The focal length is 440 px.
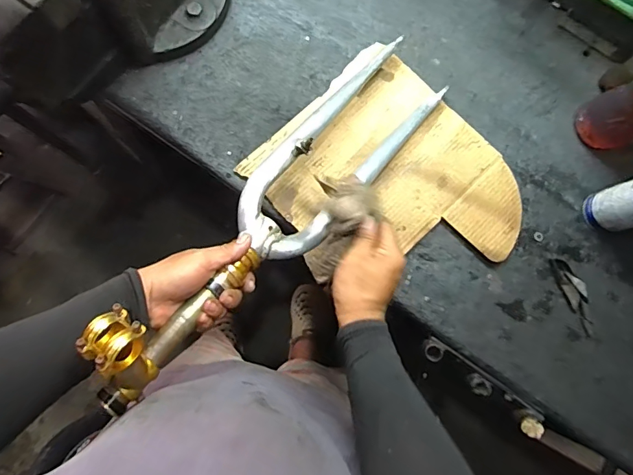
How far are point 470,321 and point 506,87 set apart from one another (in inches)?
15.34

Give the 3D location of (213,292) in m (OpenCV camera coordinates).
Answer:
(-0.120, 0.062, 0.512)

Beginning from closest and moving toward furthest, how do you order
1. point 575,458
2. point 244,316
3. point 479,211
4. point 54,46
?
1. point 54,46
2. point 479,211
3. point 575,458
4. point 244,316

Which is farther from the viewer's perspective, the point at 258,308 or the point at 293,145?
the point at 258,308

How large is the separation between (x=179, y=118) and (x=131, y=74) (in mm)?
106

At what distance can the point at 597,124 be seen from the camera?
26.53 inches

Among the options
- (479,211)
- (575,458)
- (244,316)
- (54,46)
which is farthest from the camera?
(244,316)

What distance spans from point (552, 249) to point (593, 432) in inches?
10.04

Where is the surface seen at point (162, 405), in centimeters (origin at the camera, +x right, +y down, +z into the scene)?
(-14.6, 15.7, 42.5)

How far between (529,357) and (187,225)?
1217 mm

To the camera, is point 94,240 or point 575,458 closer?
point 575,458

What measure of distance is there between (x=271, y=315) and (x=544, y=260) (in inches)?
36.18

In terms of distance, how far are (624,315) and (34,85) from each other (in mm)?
898

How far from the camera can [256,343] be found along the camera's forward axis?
142.6cm

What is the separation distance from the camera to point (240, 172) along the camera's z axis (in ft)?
2.201

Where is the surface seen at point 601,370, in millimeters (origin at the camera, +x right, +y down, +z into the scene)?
(417, 192, 684)

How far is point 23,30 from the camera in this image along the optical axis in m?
0.437

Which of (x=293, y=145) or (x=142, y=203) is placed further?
(x=142, y=203)

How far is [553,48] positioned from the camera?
0.735 metres

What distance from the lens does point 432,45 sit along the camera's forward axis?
2.378 feet

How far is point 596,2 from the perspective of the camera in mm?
713

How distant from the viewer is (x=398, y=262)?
515 millimetres

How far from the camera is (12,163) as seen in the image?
142.4cm
